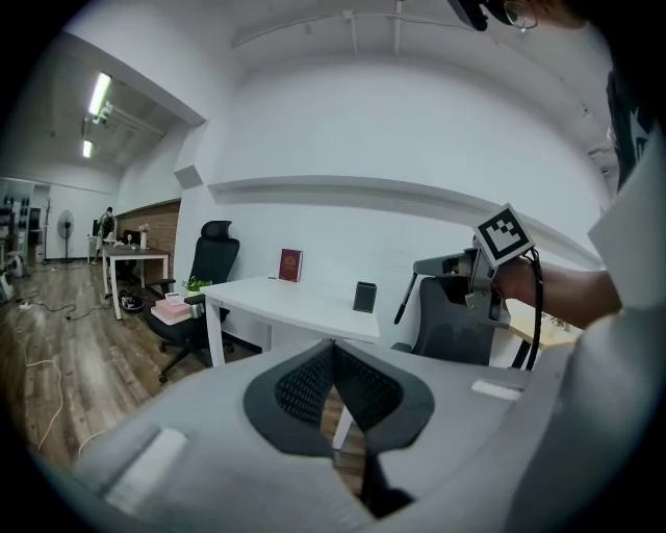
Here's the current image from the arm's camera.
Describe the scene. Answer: A wide fisheye view shows a bright room with white walls, a wood-look floor, desks and office chairs. A gripper is at the bottom of the view, and a person's arm reaches in from the right near another device. More furniture and a standing fan can be seen in the background on the left.
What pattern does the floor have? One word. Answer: Woodgrain
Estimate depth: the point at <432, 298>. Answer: 0.846 m
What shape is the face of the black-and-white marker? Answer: The marker's face is square.
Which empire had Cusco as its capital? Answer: The Inca Empire
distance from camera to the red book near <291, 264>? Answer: 1.081 m
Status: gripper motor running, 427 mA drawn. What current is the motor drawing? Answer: The motor is drawing 427 mA.
